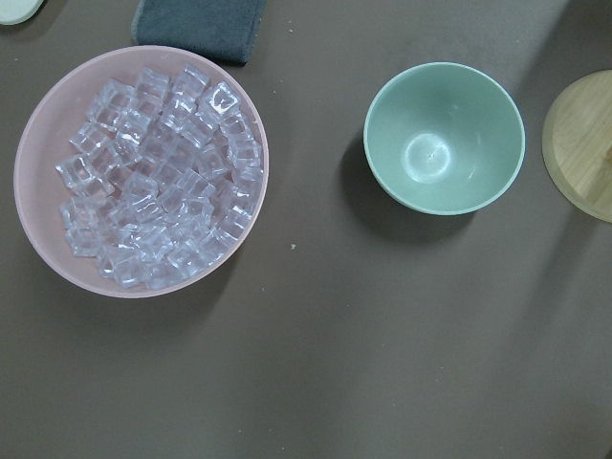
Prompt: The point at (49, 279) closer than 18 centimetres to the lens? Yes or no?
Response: no

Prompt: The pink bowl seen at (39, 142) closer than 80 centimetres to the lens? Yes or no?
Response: yes

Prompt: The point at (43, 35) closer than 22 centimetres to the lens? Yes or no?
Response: no

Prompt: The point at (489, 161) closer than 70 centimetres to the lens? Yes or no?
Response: yes

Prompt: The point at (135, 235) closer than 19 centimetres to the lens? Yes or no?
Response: no

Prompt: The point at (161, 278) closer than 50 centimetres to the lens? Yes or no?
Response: yes

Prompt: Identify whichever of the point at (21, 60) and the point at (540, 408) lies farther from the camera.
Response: Looks like the point at (21, 60).

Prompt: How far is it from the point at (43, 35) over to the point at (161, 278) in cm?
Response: I'd say 32.4 centimetres.

